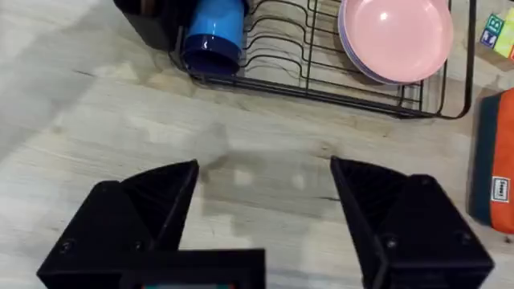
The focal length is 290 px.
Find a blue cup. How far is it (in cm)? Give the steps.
Position in the image: (213, 44)
Opposite edges: (187, 33), (242, 38)
Apparent span = √((242 − 187)² + (38 − 33)²) = 55 px
Real span ≈ 6.5 cm
Depth = focal length × real span ÷ apparent span = 290 × 6.5 ÷ 55 = 34.3 cm
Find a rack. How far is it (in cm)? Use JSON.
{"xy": [295, 63], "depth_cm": 45.0}
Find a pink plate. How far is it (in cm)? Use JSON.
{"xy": [398, 29], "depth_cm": 44.0}
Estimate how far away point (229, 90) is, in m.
0.432
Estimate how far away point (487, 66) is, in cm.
50.0
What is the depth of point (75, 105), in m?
0.400
